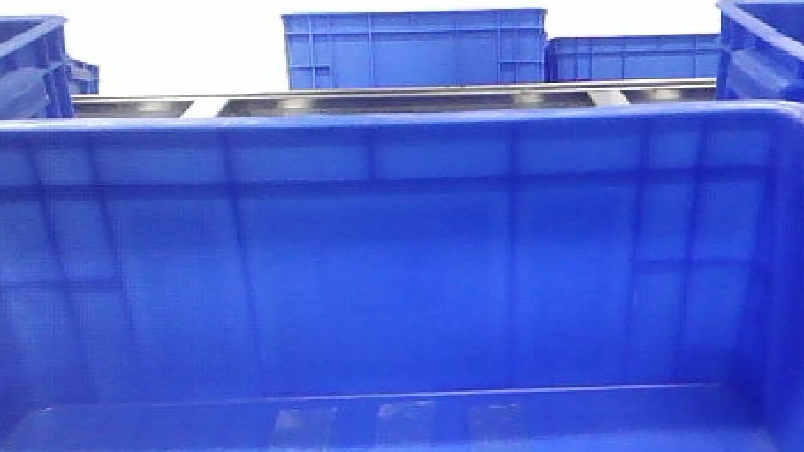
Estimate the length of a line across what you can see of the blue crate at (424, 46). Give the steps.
Actual span ≈ 32.0 cm
Edges: (287, 52), (544, 45)
Span in pixels = √((544 - 287)² + (52 - 45)²) = 257 px
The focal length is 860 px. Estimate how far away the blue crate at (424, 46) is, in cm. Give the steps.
Distance = focal length × actual span / span in pixels = 860 × 32.0 / 257 = 107.1 cm
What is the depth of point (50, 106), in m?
0.633
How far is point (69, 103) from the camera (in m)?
0.664
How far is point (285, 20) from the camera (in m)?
1.073
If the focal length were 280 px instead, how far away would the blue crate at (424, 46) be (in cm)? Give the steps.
Distance = focal length × actual span / span in pixels = 280 × 32.0 / 257 = 34.9 cm
